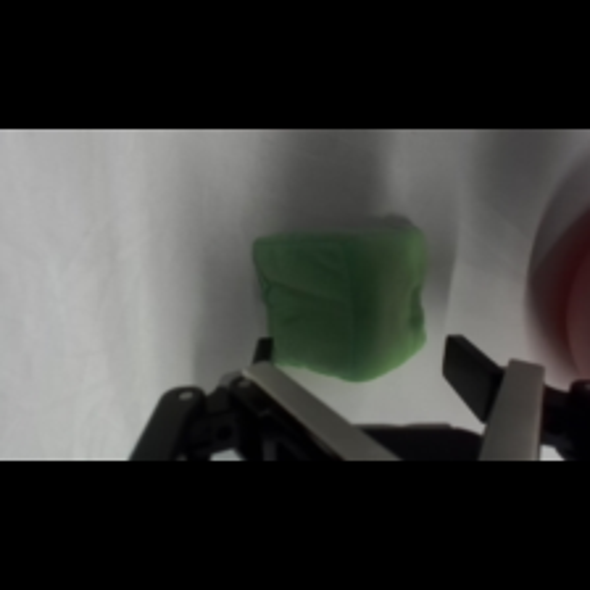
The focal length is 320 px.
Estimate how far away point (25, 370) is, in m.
0.203
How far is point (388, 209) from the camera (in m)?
0.186
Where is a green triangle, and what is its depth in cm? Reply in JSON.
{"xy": [341, 301], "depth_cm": 15.7}
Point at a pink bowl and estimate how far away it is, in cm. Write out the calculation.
Location: (570, 283)
Edge pixels: (558, 188), (558, 367)
Span in the image = 367 - 188 = 179 px
Actual span ≈ 11.8 cm
Depth = focal length × actual span / span in the image = 320 × 11.8 / 179 = 21.1 cm
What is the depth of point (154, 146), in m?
0.174
